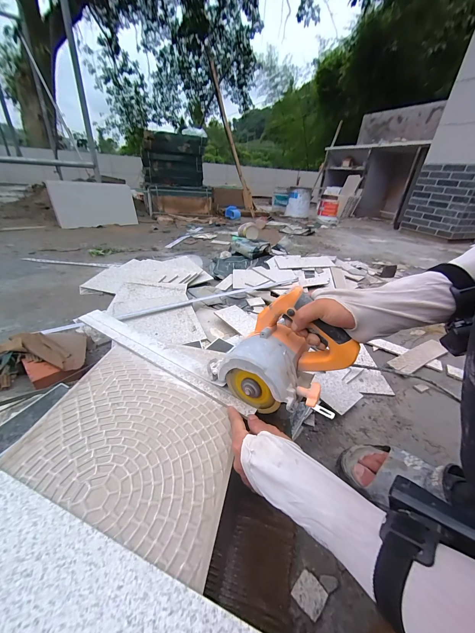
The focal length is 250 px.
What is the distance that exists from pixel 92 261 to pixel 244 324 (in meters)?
0.99

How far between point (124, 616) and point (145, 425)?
200 mm

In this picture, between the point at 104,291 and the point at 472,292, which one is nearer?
the point at 472,292

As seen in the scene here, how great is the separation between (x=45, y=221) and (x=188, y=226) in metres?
1.09

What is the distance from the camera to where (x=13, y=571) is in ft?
0.80

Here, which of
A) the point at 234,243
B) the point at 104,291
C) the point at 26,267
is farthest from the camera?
the point at 234,243

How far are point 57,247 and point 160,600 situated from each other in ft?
5.46

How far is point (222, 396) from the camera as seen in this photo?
1.451ft

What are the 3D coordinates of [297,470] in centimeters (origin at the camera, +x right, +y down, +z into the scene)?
(6.7, 17.1, 27.7)

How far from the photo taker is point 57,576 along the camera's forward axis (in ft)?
0.79

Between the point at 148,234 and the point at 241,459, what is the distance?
1986 mm

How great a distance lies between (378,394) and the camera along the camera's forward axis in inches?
25.51

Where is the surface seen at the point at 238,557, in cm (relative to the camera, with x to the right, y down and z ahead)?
(0.1, 32.3, 33.5)

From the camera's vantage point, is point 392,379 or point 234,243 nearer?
point 392,379

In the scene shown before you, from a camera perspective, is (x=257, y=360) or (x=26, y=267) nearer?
(x=257, y=360)

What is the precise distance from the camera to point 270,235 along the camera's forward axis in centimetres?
258.0

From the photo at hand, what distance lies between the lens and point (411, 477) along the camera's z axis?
0.38 m

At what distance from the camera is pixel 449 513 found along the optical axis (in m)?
0.22

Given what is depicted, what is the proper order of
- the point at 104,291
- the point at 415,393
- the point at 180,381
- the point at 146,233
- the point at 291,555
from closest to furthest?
the point at 291,555 < the point at 180,381 < the point at 415,393 < the point at 104,291 < the point at 146,233

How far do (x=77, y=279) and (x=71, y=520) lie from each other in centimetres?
109.5

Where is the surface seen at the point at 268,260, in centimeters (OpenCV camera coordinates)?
(18.2, -33.0, 148.8)

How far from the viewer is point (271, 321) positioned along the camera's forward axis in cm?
41.8

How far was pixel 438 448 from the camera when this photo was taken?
52.7 centimetres
